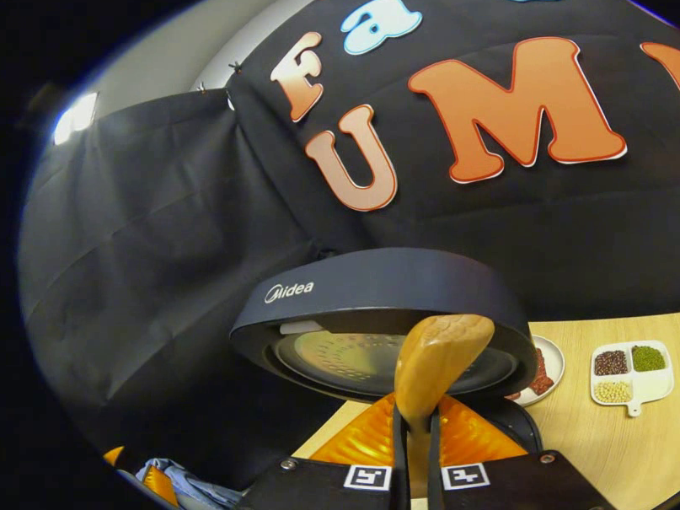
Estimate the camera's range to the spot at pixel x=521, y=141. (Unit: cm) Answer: 36.3 cm
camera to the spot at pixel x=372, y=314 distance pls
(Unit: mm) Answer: 97 mm
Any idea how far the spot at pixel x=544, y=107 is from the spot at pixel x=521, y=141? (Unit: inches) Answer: 3.6 in
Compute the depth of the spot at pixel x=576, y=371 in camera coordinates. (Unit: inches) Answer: 11.8 in
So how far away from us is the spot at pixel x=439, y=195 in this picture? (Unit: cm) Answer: 54.1 cm
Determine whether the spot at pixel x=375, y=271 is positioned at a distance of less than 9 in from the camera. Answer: yes
